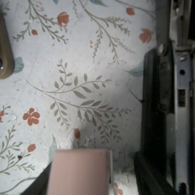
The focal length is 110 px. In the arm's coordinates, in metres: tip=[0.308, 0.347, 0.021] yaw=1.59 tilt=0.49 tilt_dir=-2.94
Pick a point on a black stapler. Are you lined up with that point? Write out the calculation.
Black stapler: at (185, 101)
Going straight down, the gripper lands at: (100, 151)
Offset right in the image ≈ 0.058 m
Offset up in the image ≈ 0.047 m
Image right, in the arm's axes = (cos(yaw), sin(yaw)) = (cos(1.59), sin(1.59)) = (-0.019, 1.000)
Image up, in the arm's axes = (-sin(yaw), cos(yaw)) = (-1.000, -0.019)
Move = offset right × image right + offset up × image up = 0.058 × (-0.019, 1.000) + 0.047 × (-1.000, -0.019) = (-0.048, 0.057) m
Target = tip + move = (0.308, 0.347) + (-0.048, 0.057) = (0.260, 0.404) m
Length of the move = √((-0.048)² + 0.057²) = 0.075 m
Lined up (within 0.02 m)? 0.075 ≥ 0.02, so no
